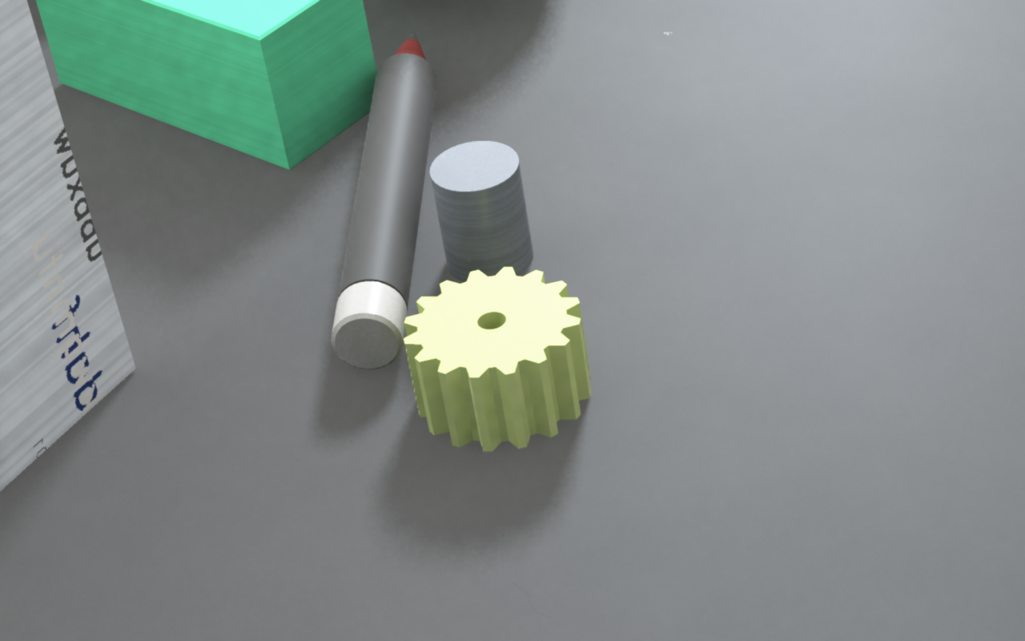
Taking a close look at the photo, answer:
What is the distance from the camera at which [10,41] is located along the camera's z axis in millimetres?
520

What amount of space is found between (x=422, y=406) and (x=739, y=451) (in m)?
0.078

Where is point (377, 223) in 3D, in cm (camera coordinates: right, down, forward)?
(-3.5, -2.5, 59.3)

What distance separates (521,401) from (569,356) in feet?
0.051

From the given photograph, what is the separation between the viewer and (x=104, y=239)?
63.7cm

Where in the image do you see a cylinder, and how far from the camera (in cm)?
(481, 209), 58.2 cm

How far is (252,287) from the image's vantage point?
1.998 feet

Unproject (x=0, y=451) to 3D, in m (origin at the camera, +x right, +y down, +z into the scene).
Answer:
(-0.122, 0.031, 0.551)

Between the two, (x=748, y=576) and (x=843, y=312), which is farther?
(x=843, y=312)

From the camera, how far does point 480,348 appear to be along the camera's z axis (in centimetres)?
53.8

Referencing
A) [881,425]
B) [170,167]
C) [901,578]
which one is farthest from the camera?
[170,167]

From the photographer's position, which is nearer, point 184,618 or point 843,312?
point 184,618

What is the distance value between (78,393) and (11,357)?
2.8 centimetres

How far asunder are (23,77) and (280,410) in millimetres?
103

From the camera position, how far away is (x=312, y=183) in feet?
2.117

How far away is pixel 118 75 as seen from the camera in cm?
68.3

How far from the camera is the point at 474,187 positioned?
0.579 metres

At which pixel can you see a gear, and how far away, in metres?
[498,358], 0.534 metres

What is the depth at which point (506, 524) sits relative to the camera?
52.2 cm
